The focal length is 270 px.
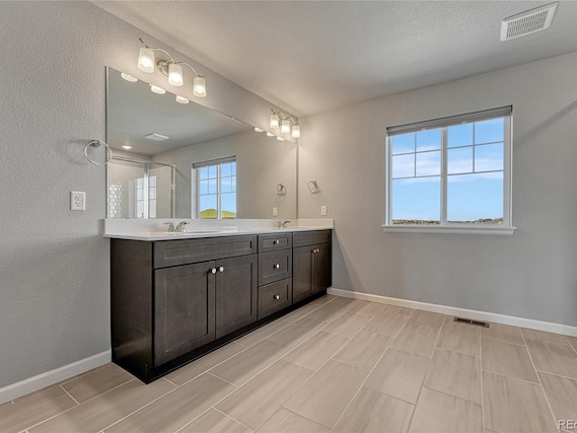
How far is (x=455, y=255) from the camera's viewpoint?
8.78ft

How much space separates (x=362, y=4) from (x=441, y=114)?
4.92 feet

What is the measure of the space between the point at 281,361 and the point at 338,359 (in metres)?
0.39

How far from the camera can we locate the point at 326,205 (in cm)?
352

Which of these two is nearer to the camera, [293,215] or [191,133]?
[191,133]

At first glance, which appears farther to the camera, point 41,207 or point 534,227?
point 534,227

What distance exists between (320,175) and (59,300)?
9.12 feet

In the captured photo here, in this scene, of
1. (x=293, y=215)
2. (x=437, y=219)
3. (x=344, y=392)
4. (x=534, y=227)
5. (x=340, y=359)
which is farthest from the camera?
(x=293, y=215)

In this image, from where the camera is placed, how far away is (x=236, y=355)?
197 cm

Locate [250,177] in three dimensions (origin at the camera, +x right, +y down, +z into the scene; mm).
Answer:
(-407, -428, 3051)

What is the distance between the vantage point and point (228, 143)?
279 cm

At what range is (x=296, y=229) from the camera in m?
2.93

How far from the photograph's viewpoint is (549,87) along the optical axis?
2.25 meters

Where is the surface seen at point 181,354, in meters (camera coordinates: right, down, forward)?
(-0.69, 0.90, 1.81)

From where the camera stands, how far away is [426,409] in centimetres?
138

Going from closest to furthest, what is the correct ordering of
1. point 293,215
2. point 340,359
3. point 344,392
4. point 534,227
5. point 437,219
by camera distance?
point 344,392
point 340,359
point 534,227
point 437,219
point 293,215

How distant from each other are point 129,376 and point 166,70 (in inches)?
87.3

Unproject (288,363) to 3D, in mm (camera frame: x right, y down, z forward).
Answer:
(5, 993, 1848)

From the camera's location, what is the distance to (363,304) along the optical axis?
3.07 m

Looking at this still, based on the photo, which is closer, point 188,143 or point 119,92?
point 119,92

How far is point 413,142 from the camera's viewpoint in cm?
297

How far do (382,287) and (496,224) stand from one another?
1293 mm

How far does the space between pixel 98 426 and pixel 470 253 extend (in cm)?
303
